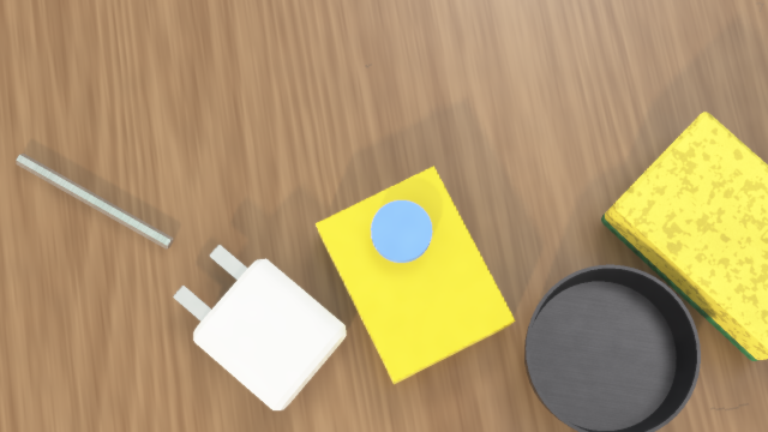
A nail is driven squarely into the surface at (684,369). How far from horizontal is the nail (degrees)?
Approximately 6 deg.
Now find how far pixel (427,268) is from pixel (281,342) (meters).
Approximately 0.065 metres.
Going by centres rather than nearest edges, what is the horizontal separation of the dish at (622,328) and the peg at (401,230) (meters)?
Approximately 0.095 metres.
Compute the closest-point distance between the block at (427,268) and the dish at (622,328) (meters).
Approximately 0.005 metres.
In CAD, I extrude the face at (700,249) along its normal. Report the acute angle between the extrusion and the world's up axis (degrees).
Approximately 0 deg.
